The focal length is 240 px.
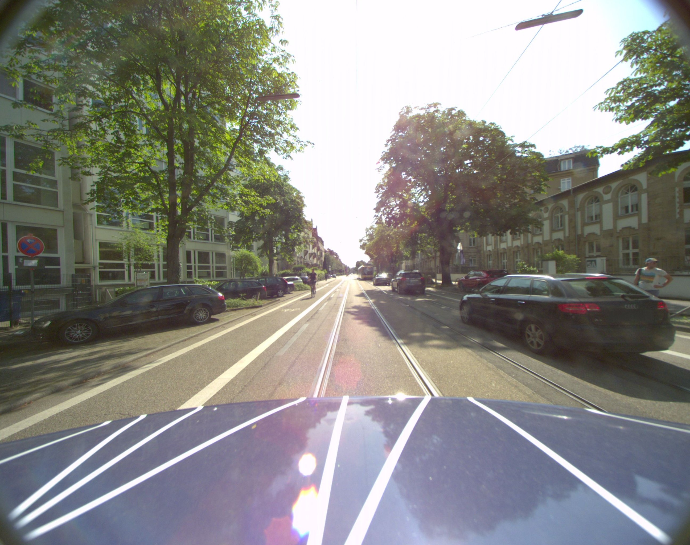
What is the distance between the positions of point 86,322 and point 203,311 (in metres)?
2.73

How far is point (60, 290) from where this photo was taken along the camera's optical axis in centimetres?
1158

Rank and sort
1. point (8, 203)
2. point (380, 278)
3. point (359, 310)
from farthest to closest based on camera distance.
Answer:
point (380, 278) → point (8, 203) → point (359, 310)

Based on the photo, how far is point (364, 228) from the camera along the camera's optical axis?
7038 centimetres

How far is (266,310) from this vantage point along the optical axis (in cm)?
1213

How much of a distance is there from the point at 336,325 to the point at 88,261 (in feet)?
58.9

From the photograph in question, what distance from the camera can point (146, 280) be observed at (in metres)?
14.8

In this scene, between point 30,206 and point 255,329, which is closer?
point 255,329

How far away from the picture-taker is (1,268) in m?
10.3

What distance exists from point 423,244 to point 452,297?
729 inches

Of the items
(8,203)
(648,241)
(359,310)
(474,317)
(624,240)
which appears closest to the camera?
(474,317)

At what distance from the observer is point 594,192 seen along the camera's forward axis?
18811 millimetres

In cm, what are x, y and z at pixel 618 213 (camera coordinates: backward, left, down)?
(-1729, -1942, -442)

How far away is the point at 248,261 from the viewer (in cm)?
2855

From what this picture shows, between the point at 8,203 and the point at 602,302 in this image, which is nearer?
the point at 602,302

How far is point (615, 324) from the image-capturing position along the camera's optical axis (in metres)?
3.30

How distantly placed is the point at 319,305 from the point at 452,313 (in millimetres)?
6556

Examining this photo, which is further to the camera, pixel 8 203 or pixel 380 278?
pixel 380 278

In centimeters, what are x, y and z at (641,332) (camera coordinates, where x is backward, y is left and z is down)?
(-317, -386, 75)

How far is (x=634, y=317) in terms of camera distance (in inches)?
130

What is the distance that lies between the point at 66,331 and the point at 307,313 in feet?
22.7

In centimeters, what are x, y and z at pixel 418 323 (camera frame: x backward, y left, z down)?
(-775, -230, 156)

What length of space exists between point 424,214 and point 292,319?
19897 millimetres
